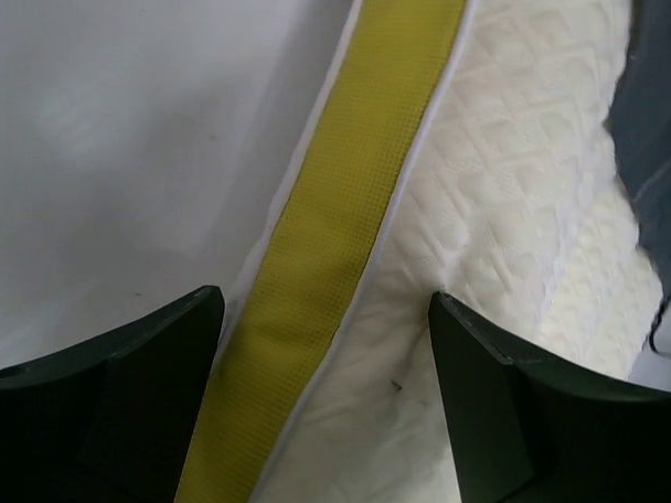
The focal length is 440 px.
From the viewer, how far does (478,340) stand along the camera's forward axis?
0.097 meters

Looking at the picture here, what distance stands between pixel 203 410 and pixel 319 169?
8.3cm

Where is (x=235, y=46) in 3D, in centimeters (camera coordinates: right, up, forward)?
(-3.6, 7.4, 15.6)

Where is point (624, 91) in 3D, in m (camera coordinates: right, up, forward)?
(0.124, 0.069, 0.183)

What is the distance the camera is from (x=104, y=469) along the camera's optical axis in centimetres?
7.9

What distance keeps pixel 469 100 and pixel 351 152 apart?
44 mm

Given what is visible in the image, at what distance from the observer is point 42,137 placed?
0.425ft

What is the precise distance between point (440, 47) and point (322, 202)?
0.188ft

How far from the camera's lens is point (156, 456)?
0.101 meters

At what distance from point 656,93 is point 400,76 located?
0.455 ft

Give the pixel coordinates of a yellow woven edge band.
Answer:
(328, 236)

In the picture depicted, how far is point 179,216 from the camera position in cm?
16.2

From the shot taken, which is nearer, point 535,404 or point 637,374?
point 535,404

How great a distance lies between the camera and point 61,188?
136 millimetres

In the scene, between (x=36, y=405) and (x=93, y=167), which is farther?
(x=93, y=167)

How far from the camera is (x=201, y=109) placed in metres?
0.155

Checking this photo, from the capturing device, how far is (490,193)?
0.480 feet

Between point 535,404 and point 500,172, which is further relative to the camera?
point 500,172
